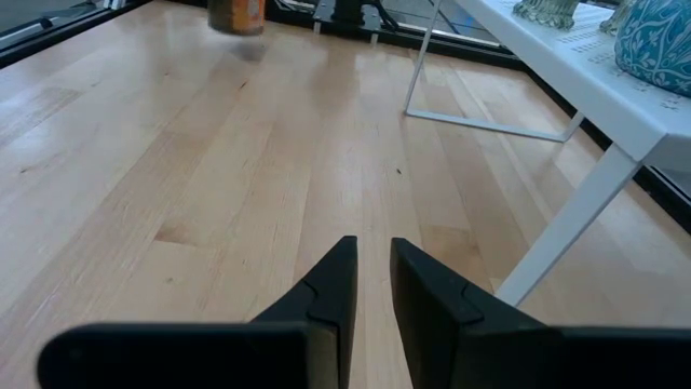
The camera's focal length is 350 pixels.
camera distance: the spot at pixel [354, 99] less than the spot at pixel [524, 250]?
no
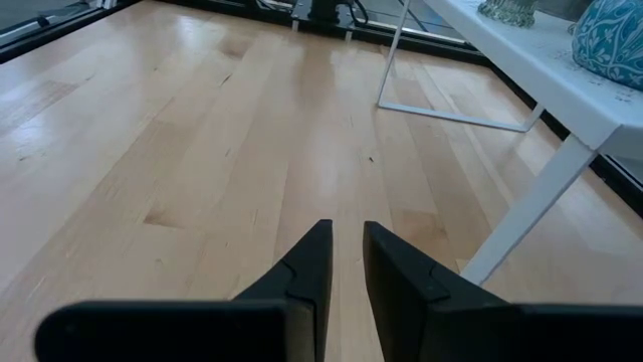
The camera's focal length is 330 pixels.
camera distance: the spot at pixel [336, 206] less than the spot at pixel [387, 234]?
no
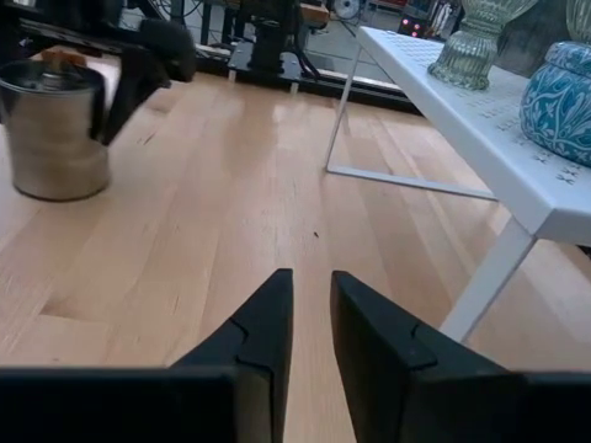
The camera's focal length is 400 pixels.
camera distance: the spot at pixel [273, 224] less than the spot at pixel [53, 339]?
no
